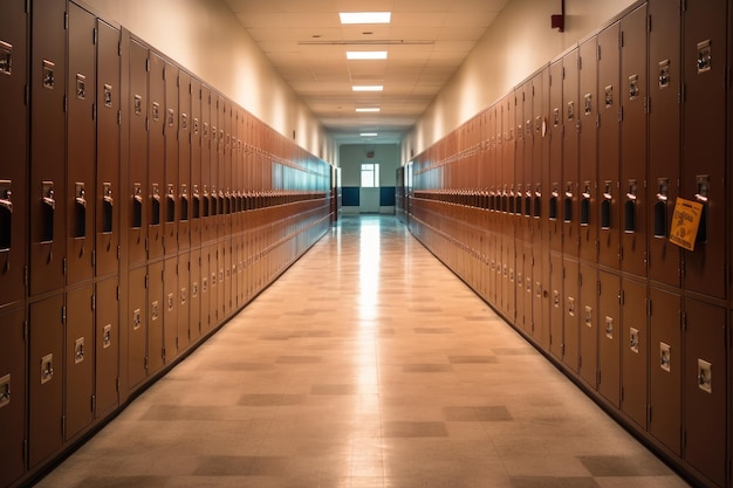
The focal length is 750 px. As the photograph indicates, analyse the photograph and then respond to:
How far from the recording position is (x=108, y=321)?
4.23 meters

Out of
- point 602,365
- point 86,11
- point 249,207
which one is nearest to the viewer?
point 86,11

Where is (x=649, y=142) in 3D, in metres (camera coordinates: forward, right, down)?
(3.71, 1.40, -0.50)

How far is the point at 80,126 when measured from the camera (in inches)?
149

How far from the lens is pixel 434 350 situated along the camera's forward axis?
21.3 ft

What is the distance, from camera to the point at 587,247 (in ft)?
15.8

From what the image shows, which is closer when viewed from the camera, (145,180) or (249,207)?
(145,180)

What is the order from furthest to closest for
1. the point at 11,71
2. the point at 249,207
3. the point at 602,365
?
1. the point at 249,207
2. the point at 602,365
3. the point at 11,71

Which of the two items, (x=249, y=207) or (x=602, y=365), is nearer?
(x=602, y=365)

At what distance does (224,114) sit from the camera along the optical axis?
7559mm

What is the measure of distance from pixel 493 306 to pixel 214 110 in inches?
151

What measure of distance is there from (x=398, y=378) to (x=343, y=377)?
405 millimetres

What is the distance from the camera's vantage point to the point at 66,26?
11.7 ft

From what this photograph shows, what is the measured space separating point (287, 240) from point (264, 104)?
2.65 m

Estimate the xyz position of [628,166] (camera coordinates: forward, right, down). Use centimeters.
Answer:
(403, 140, -41)

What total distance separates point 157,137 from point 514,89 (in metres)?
3.59

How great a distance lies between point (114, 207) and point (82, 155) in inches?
22.5

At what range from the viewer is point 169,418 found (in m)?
4.47

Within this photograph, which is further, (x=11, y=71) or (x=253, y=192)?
(x=253, y=192)

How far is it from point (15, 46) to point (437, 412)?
304cm

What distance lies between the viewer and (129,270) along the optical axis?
4633mm

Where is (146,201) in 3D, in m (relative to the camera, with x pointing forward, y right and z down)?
(4.98, -1.46, -0.28)

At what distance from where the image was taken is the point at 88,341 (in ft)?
12.9
